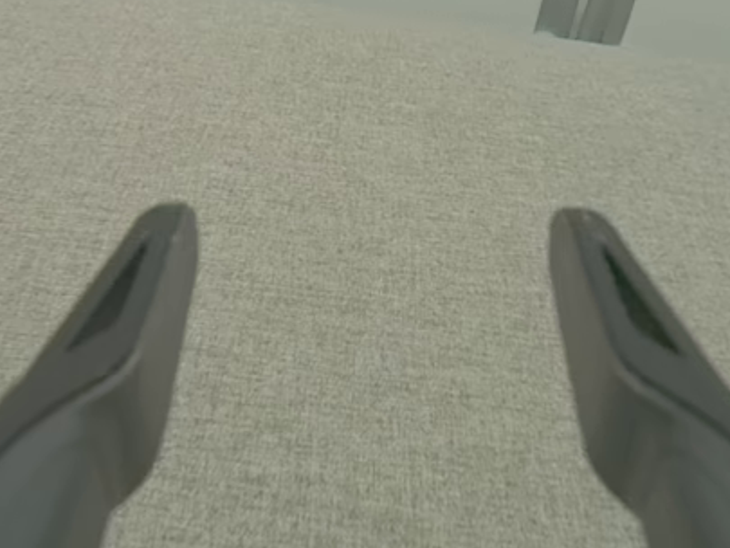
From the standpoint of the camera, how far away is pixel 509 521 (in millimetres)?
216

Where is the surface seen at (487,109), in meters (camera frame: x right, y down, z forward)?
(0.051, -0.070, 0.361)

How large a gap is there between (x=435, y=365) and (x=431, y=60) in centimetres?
19.5

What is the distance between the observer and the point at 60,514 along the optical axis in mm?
73

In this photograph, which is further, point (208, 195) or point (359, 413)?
point (208, 195)

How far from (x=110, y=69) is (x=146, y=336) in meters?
0.29

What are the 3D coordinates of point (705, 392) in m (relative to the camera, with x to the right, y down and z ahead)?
(0.030, 0.010, 0.079)

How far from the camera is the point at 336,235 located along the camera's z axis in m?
0.28

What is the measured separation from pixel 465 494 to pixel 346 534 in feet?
0.10

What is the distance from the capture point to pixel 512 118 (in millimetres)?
359

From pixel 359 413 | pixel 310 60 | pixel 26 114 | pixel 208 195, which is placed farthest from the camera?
pixel 310 60

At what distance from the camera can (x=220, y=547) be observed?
202 mm

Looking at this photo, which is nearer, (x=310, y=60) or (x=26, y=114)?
(x=26, y=114)

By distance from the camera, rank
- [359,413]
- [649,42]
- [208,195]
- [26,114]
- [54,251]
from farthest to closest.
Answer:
[649,42] > [26,114] > [208,195] > [54,251] > [359,413]

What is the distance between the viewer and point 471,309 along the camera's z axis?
266 mm

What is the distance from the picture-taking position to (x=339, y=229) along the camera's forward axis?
11.22 inches

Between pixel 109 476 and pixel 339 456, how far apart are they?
0.14 meters

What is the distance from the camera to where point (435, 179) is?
313 mm

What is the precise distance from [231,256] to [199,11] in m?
0.19

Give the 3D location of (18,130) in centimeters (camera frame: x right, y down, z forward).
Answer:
(-12.3, -5.1, 30.5)

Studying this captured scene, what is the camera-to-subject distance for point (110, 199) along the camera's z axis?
0.28m

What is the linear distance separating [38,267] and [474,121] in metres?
0.18

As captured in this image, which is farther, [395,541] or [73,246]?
[73,246]
